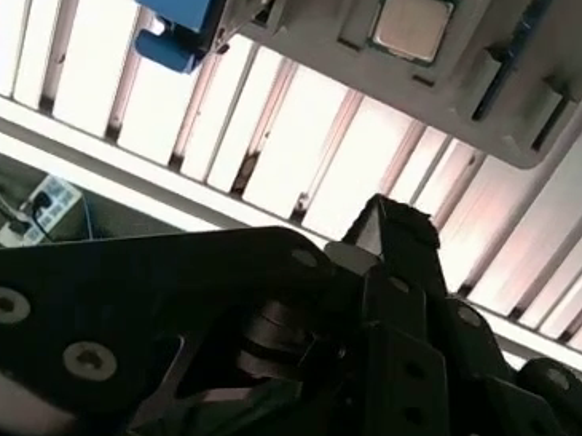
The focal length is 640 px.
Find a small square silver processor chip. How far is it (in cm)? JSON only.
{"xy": [413, 16], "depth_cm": 31.3}
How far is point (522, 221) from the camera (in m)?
0.39
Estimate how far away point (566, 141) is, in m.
0.36
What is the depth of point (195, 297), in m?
0.09
